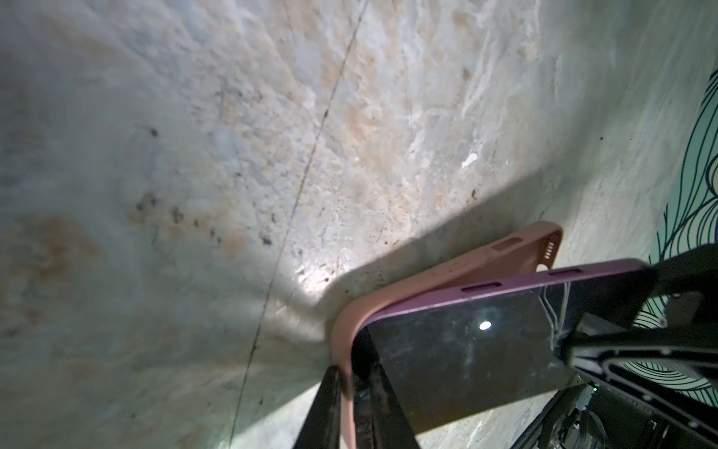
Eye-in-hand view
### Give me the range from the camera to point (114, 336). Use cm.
Depth: 6.0 centimetres.

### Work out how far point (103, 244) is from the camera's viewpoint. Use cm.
5.5 centimetres, roughly.

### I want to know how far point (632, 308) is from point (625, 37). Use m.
Just about 0.171 metres.

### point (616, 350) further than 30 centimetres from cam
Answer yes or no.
no

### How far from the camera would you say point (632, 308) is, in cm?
The camera is 12.7 centimetres from point (632, 308).

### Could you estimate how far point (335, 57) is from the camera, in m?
Maybe 0.072 metres.

